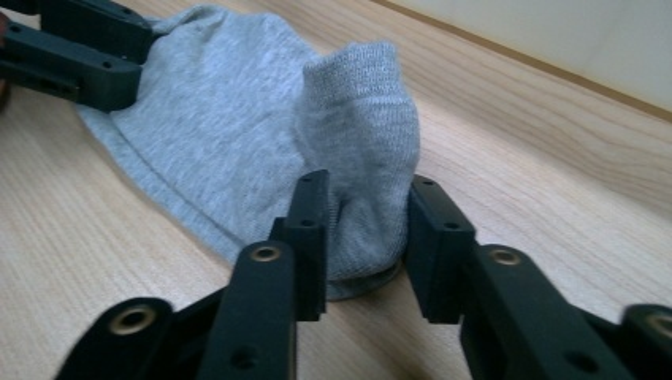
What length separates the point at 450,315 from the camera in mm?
72

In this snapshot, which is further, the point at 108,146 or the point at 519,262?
the point at 108,146

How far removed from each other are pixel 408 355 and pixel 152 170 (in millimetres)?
101

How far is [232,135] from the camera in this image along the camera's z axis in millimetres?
123

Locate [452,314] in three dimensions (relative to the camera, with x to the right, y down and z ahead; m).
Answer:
(0.025, 0.026, 0.072)

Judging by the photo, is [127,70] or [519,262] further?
[127,70]

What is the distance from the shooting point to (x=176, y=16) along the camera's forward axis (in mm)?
162

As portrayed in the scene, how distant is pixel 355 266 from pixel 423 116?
7.4cm

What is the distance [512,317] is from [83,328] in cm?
11.9

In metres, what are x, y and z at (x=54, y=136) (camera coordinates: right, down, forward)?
(-0.122, -0.023, 0.148)

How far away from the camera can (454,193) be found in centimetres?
11.6

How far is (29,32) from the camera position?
4.70 inches

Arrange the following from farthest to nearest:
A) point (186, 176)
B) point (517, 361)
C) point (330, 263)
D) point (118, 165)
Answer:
point (118, 165), point (186, 176), point (330, 263), point (517, 361)

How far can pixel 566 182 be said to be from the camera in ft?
0.376

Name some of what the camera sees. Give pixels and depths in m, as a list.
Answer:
- sock [360, 119]: 0.088 m

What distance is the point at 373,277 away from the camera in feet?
0.318

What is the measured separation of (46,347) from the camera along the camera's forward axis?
0.103 meters

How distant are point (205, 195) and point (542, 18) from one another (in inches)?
5.29
